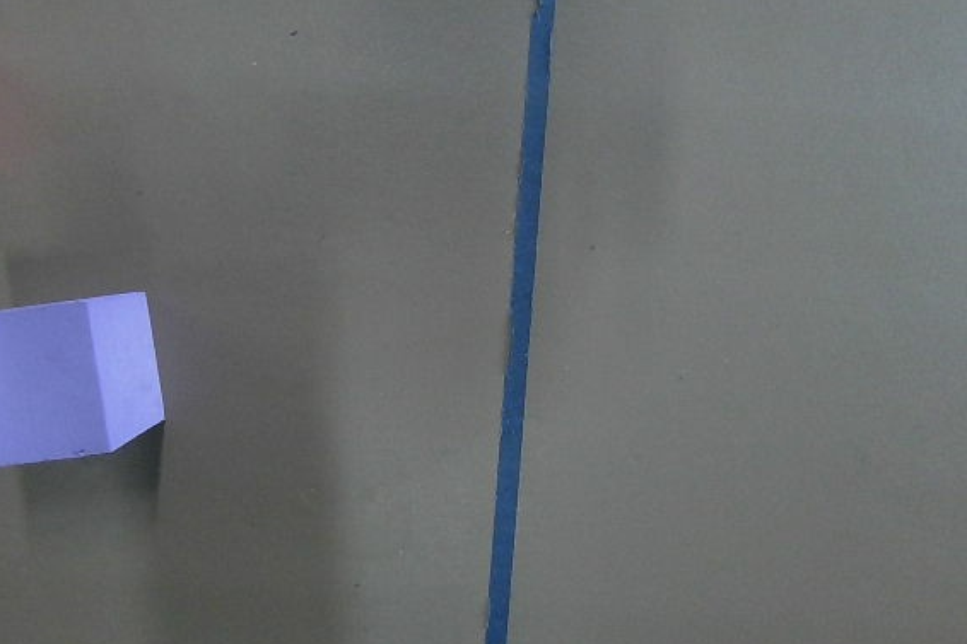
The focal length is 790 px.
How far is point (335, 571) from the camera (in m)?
0.37
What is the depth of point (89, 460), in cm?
36.7
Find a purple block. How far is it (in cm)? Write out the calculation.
Position in the image: (43, 380)
Endpoints: (41, 305), (63, 461)
Span in the image = sqrt((63 - 41)**2 + (461 - 305)**2) = 158 px
Actual span ~ 6.0 cm
Distance from the camera = focal length * actual span / span in the image = 790 * 6.0 / 158 = 30.0 cm
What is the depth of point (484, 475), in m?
0.36
